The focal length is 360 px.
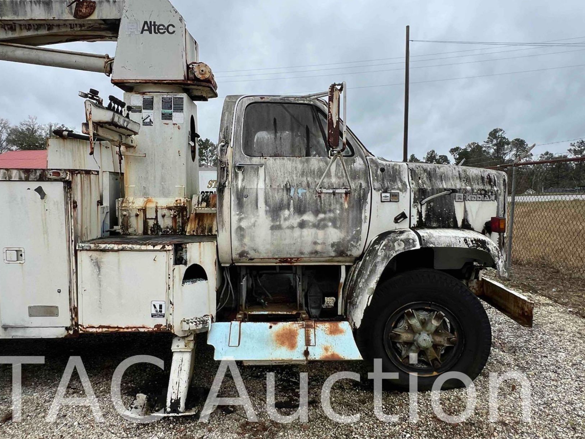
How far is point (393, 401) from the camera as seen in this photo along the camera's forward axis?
2816 millimetres

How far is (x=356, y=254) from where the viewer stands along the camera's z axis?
2910mm

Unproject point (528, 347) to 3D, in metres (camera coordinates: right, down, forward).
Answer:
(2.38, 1.29, 3.63)

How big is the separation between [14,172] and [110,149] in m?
0.82

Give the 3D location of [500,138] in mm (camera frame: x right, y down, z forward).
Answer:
(30098, -11806, 51949)

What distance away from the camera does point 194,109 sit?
385 cm

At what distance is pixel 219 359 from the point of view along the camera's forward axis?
2628mm

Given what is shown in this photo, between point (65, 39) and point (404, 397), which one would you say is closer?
point (404, 397)

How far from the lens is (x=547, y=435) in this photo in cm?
239

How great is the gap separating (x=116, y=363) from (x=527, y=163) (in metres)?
6.29

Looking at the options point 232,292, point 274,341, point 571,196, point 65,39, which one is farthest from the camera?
point 571,196

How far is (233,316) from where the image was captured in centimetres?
307

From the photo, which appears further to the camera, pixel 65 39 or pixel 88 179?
pixel 65 39

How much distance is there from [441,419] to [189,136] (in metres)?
3.25

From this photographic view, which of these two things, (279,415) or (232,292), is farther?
(232,292)

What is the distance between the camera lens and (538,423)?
252 cm

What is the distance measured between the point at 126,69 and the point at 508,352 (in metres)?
4.57

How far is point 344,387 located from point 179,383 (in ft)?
4.30

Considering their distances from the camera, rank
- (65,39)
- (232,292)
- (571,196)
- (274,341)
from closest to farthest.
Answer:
1. (274,341)
2. (232,292)
3. (65,39)
4. (571,196)

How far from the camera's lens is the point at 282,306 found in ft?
10.4

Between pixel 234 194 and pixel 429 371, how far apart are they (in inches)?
82.3

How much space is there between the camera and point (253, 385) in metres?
3.07

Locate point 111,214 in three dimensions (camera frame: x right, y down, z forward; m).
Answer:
(-1.61, -0.05, 3.27)
